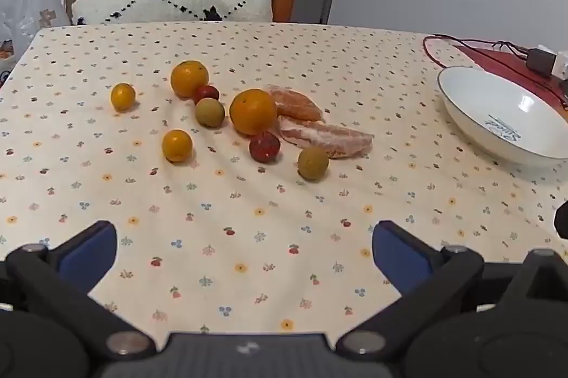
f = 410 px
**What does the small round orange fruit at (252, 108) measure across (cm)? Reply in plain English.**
roughly 4.1 centimetres

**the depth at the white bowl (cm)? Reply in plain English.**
About 46.7 centimetres.

